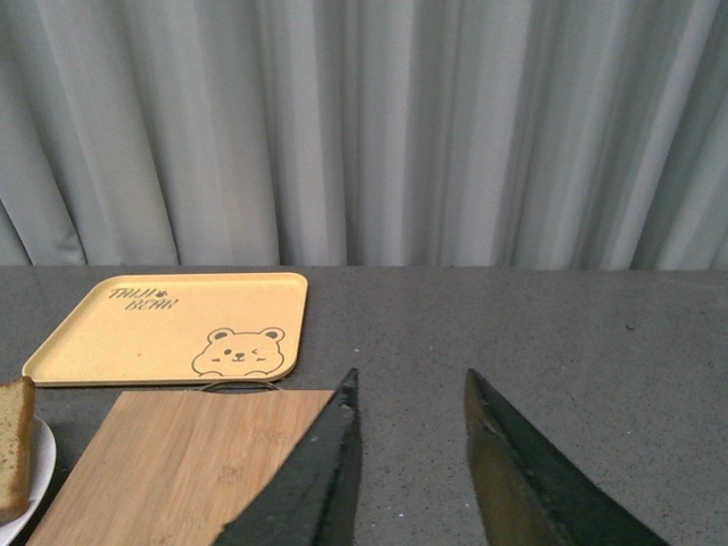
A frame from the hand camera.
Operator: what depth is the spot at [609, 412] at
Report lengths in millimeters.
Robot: about 463 mm
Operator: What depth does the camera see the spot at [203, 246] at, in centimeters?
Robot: about 73.2 cm
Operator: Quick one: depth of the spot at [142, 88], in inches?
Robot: about 24.4 in
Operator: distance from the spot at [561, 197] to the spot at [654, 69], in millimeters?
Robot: about 200 mm
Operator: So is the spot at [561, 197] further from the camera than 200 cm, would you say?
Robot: no
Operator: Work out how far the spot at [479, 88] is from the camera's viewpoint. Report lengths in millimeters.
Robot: about 617 mm
